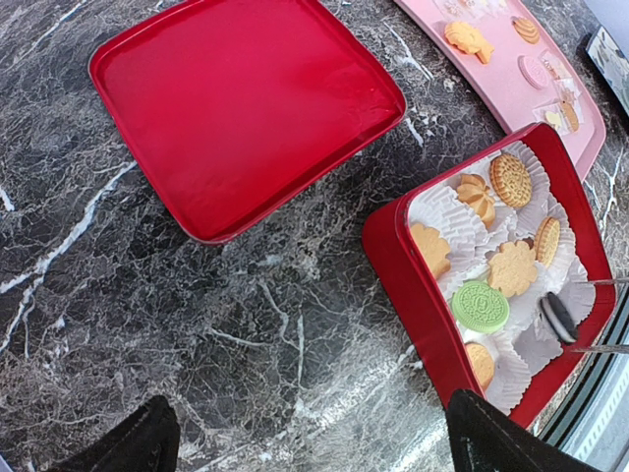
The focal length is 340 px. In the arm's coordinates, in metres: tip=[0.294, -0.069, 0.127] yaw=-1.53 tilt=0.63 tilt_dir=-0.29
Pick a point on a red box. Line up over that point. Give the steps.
Red box: at (409, 282)
Where the gripper would land: (271, 355)
Error right in the image ≈ 0.075 m
Error up in the image ≈ 0.043 m
Image right, in the arm's axes = (cos(yaw), sin(yaw)) = (cos(-1.53), sin(-1.53)) = (0.041, -0.999)
Image up, in the arm's axes = (-sin(yaw), cos(yaw)) = (0.999, 0.041)
Move = error right * image right + error up * image up = 0.075 * (0.041, -0.999) + 0.043 * (0.999, 0.041) = (0.046, -0.073) m
Goal = tip + move = (0.294, -0.069) + (0.046, -0.073) = (0.340, -0.142) m
Length of the move = sqrt(0.046^2 + (-0.073)^2) = 0.086 m
Lined up already (within 0.02 m)? 0.086 >= 0.02, so no
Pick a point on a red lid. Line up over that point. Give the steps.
Red lid: at (237, 100)
Where the gripper would land: (271, 355)
Error right in the image ≈ -0.025 m
Error up in the image ≈ 0.171 m
Image right, in the arm's axes = (cos(yaw), sin(yaw)) = (cos(-1.53), sin(-1.53)) = (0.041, -0.999)
Image up, in the arm's axes = (-sin(yaw), cos(yaw)) = (0.999, 0.041)
Move = error right * image right + error up * image up = -0.025 * (0.041, -0.999) + 0.171 * (0.999, 0.041) = (0.170, 0.032) m
Goal = tip + move = (0.294, -0.069) + (0.170, 0.032) = (0.464, -0.037) m
Length of the move = sqrt(0.170^2 + 0.032^2) = 0.173 m
Lined up already (within 0.02 m)? 0.173 >= 0.02, so no
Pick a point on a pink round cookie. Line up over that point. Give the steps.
Pink round cookie: at (532, 68)
Where the gripper would land: (271, 355)
Error right in the image ≈ 0.290 m
Error up in the image ≈ 0.274 m
Image right, in the arm's axes = (cos(yaw), sin(yaw)) = (cos(-1.53), sin(-1.53)) = (0.041, -0.999)
Image up, in the arm's axes = (-sin(yaw), cos(yaw)) = (0.999, 0.041)
Move = error right * image right + error up * image up = 0.290 * (0.041, -0.999) + 0.274 * (0.999, 0.041) = (0.286, -0.278) m
Goal = tip + move = (0.294, -0.069) + (0.286, -0.278) = (0.580, -0.347) m
Length of the move = sqrt(0.286^2 + (-0.278)^2) = 0.399 m
Lined up already (within 0.02 m)? 0.399 >= 0.02, so no
